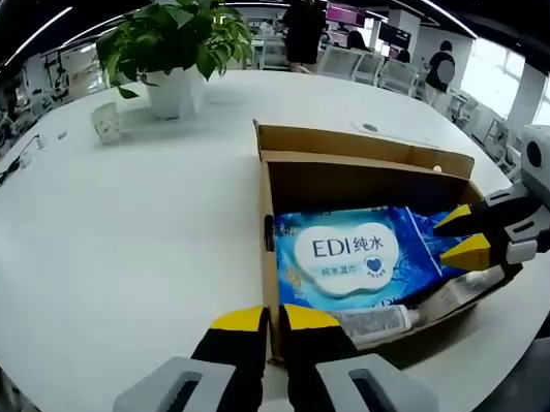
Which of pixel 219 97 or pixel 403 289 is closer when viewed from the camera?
pixel 403 289

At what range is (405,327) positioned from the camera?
5.36 inches

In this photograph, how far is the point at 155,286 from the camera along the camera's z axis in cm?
18.7

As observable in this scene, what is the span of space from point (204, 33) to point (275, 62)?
8.960 feet

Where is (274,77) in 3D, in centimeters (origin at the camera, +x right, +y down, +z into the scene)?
(-0.2, -51.1, 76.5)

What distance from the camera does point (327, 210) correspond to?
22.5 cm

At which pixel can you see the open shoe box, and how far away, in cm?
[350,176], 20.3 cm

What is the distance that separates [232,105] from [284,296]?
1.614ft

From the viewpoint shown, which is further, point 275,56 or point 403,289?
point 275,56

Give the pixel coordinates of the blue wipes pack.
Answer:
(345, 255)

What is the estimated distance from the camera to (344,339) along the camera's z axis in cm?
6.9

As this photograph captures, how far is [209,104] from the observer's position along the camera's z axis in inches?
20.16

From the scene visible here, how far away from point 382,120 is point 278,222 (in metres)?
0.523

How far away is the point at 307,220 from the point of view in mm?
219

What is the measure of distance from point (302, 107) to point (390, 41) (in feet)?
12.224

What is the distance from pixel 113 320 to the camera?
0.151 m

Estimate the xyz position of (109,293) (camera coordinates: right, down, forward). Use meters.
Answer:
(-0.179, 0.093, 0.170)

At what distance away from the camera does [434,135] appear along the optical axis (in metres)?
0.553
